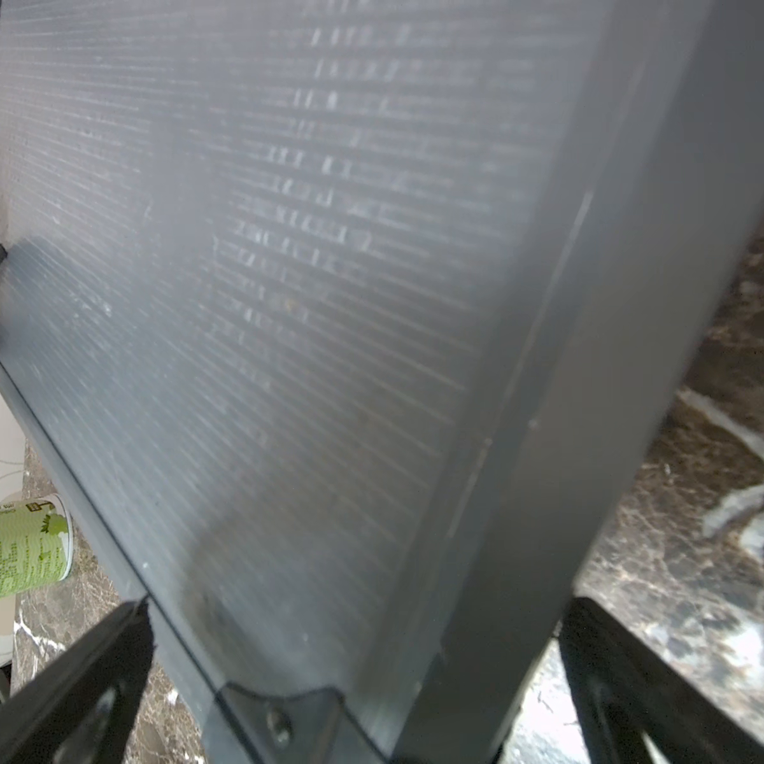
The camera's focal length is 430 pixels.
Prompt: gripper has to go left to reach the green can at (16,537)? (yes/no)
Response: Yes

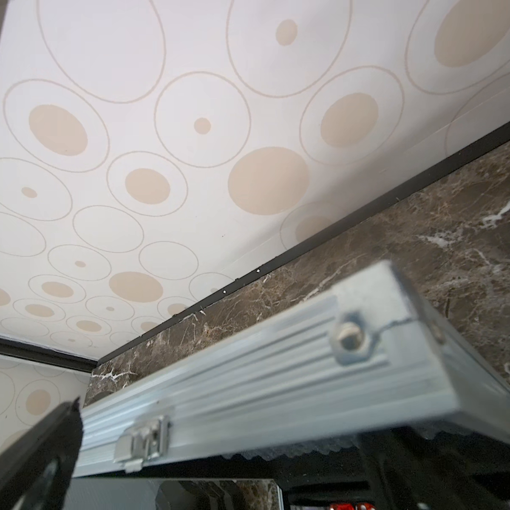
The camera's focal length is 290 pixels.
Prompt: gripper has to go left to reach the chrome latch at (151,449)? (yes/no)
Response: Yes

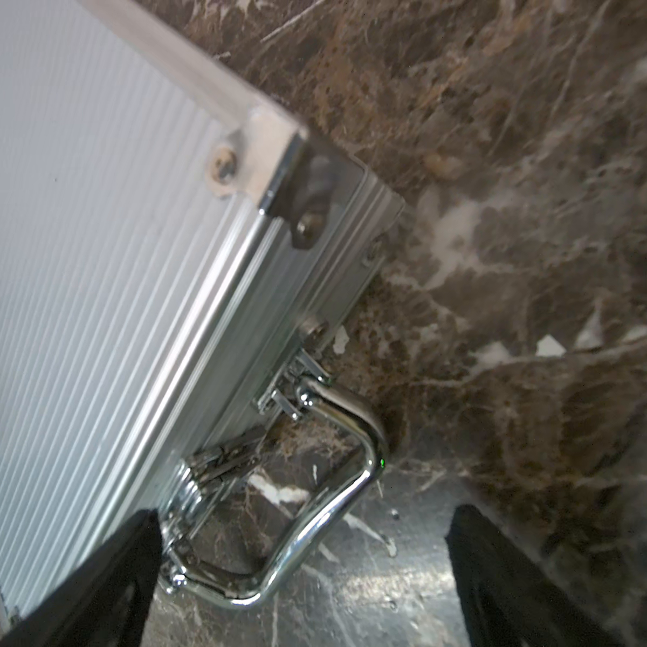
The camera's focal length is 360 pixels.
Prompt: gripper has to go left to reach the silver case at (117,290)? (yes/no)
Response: Yes

